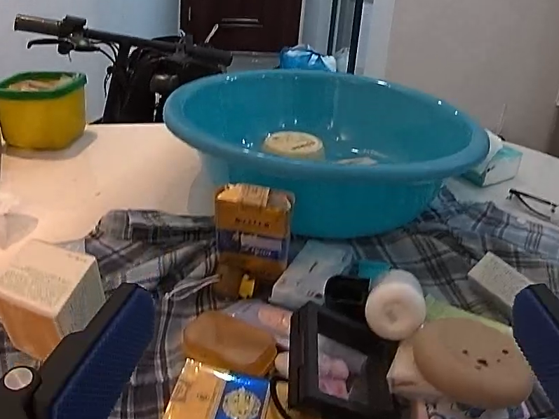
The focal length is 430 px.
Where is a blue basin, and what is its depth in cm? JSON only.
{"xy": [418, 139], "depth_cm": 54.4}
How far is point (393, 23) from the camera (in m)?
1.66
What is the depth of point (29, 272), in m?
0.21
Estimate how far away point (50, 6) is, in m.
1.16
